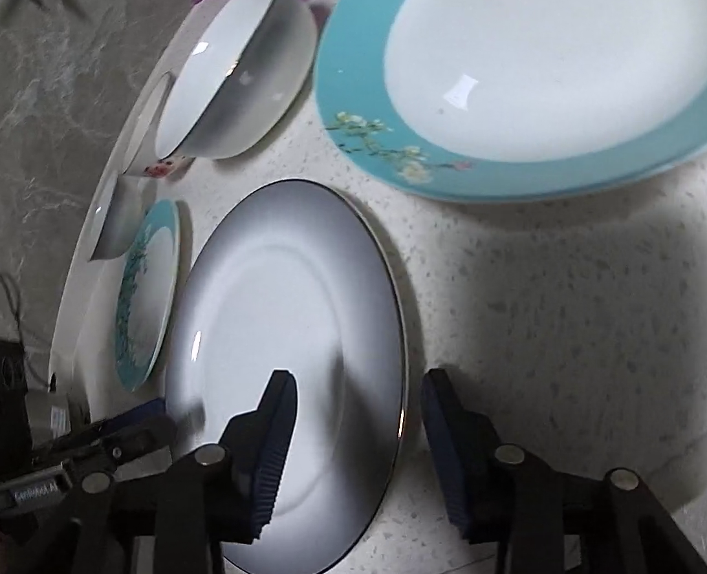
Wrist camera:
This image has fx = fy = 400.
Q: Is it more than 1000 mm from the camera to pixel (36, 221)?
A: No.
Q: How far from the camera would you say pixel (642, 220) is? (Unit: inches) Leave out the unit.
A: 3.8
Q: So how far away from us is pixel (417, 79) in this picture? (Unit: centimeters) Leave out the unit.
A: 16.8
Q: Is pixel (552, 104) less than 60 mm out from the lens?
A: No.
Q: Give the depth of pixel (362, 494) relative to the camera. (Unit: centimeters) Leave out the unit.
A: 13.5
